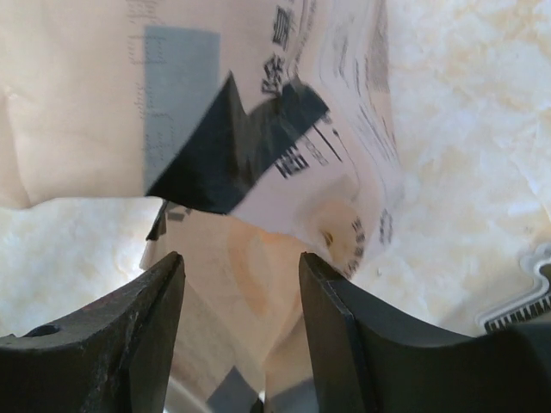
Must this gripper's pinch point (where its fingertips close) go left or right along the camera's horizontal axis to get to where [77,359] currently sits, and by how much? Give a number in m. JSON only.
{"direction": "left", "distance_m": 0.018}

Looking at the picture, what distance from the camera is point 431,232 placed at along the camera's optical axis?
0.319m

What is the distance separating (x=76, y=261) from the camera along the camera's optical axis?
35.7 centimetres

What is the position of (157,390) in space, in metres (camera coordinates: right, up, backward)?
(-0.034, -0.054, -0.106)

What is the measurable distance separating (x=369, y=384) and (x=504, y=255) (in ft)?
0.964

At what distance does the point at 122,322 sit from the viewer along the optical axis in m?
0.078

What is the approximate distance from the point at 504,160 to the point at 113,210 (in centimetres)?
35.4

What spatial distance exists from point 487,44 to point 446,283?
0.683 ft

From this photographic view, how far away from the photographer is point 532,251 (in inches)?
12.10

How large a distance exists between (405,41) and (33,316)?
0.443 m

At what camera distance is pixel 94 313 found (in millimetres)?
84

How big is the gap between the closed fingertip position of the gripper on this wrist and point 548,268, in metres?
0.260

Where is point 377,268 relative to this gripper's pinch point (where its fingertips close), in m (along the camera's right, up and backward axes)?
(0.099, -0.031, -0.173)

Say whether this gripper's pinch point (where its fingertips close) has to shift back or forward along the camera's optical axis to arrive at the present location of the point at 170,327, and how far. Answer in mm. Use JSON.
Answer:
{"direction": "back", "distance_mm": 26}

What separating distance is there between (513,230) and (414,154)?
0.099 meters

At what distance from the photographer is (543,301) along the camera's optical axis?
0.295 metres

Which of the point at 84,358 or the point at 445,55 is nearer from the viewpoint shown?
the point at 84,358

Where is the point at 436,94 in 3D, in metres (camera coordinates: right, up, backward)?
(0.139, 0.097, -0.331)

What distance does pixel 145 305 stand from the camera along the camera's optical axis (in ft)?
0.304

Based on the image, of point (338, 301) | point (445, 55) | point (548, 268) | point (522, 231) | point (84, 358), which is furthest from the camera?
point (445, 55)

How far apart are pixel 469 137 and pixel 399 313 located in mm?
284

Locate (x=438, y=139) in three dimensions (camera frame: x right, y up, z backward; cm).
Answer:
(13.9, 5.7, -32.6)

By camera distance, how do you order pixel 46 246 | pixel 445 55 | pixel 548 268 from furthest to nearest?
1. pixel 46 246
2. pixel 445 55
3. pixel 548 268

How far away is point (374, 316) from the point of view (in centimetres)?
8.5

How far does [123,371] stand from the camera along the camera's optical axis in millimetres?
76

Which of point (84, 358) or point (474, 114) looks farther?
point (474, 114)
